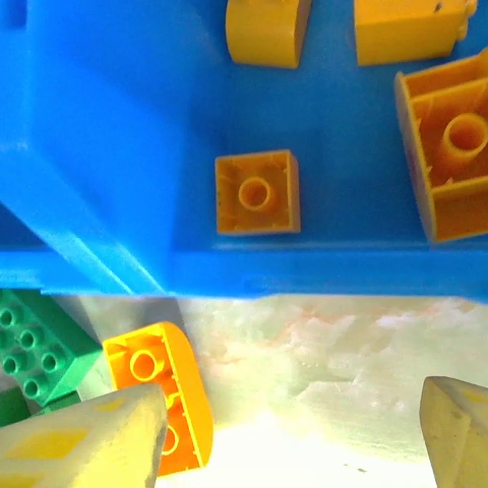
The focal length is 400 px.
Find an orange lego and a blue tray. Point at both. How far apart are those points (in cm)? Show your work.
Orange lego: at (258, 182), depth ≈ 16.1 cm
Blue tray: at (101, 107), depth ≈ 10.2 cm
Difference across the image ≈ 3.9 cm
Depth difference = 16.1 − 10.2 = 5.9 cm
Total distance = √(difference across the image² + depth difference²) = √(3.9² + 5.9²) = 7.1 cm
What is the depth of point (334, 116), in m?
0.18
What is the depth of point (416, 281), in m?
0.12
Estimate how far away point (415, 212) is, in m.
0.17
